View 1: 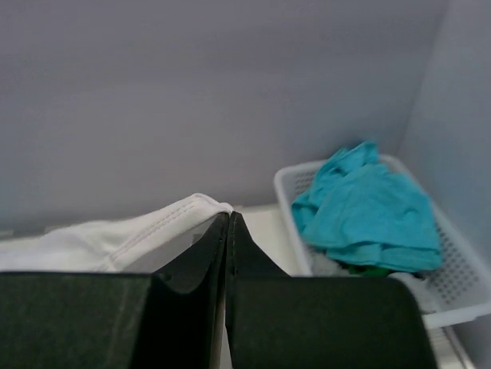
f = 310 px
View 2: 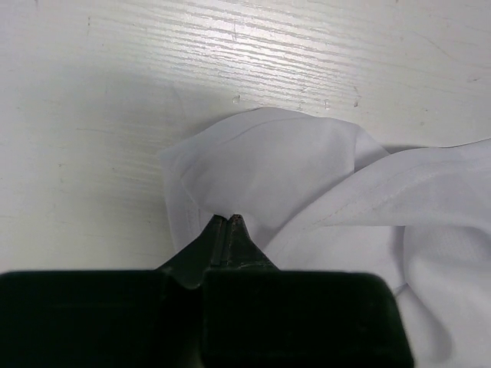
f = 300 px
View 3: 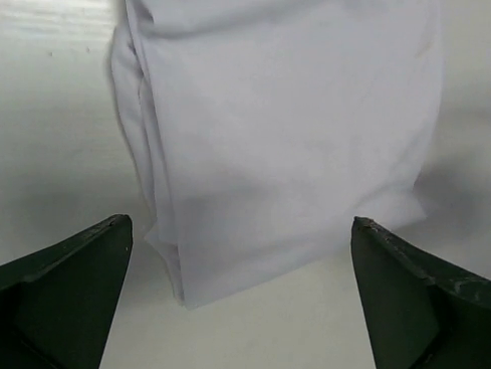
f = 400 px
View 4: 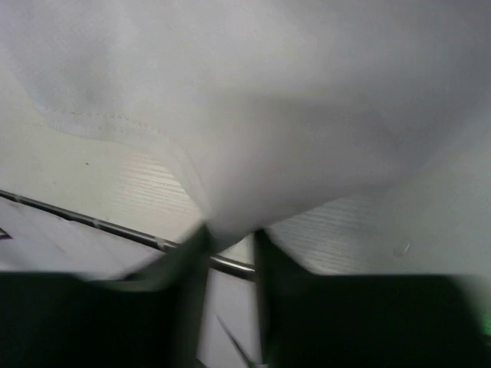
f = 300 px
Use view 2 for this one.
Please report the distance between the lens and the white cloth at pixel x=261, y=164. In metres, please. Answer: Approx. 0.164 m.
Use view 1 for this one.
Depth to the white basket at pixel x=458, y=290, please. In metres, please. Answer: Approx. 0.486 m.
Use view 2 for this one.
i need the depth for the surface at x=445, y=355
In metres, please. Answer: Approx. 0.168 m.
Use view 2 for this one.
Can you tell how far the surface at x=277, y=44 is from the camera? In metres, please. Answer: Approx. 0.155 m.
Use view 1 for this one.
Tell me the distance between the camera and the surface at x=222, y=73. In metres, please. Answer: Approx. 0.521 m.
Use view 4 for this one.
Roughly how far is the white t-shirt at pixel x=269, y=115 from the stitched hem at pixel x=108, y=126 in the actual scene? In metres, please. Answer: Approx. 0.088 m.
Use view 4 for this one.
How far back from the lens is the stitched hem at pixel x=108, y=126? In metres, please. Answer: Approx. 0.151 m.
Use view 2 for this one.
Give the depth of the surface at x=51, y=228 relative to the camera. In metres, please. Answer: Approx. 0.177 m.
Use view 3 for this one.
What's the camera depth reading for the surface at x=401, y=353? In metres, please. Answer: Approx. 0.098 m.
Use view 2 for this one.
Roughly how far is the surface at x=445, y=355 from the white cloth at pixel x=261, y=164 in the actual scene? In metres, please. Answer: Approx. 0.150 m.
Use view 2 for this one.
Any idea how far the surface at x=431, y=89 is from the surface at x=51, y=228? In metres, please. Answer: Approx. 0.235 m.
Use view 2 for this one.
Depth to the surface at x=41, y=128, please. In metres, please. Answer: Approx. 0.159 m.
